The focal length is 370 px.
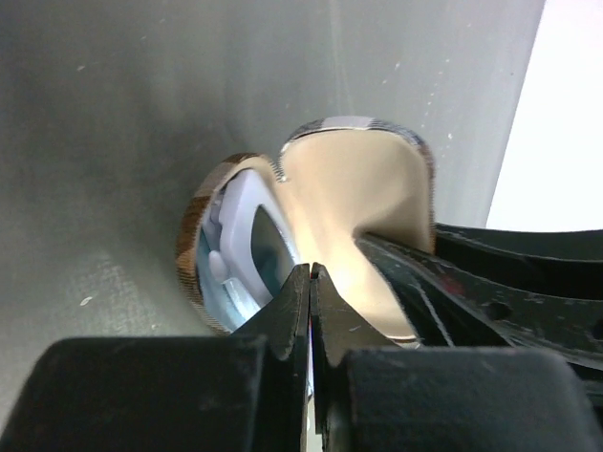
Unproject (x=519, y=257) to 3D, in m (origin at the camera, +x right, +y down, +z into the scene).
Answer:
(0.085, 0.012, 0.143)

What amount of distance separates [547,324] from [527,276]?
0.03m

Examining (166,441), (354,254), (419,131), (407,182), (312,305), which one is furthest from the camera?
(419,131)

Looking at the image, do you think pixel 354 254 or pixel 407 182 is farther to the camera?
pixel 354 254

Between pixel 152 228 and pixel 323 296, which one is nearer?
pixel 323 296

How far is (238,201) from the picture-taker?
0.410 feet

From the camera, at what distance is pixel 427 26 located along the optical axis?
0.925 ft

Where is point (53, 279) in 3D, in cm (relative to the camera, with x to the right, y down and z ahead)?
(-8.2, 1.8, 12.4)

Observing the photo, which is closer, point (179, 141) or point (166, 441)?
point (166, 441)

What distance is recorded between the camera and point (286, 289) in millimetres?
114

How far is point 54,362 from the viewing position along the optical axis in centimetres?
3.4

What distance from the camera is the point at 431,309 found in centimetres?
16.7

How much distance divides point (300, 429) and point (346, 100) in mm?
196

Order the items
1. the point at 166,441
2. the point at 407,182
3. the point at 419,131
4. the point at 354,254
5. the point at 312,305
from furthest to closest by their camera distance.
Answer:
the point at 419,131
the point at 354,254
the point at 407,182
the point at 312,305
the point at 166,441

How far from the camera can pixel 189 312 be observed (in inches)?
6.95

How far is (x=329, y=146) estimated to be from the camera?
0.14 m

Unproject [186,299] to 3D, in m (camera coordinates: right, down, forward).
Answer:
(-0.053, 0.034, 0.173)

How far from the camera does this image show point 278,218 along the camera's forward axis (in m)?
0.15

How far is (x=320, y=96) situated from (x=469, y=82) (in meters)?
0.27

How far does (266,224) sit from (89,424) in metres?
0.11

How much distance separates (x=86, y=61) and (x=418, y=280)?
147 millimetres

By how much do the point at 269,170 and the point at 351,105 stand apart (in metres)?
0.11

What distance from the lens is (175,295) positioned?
16.7 cm
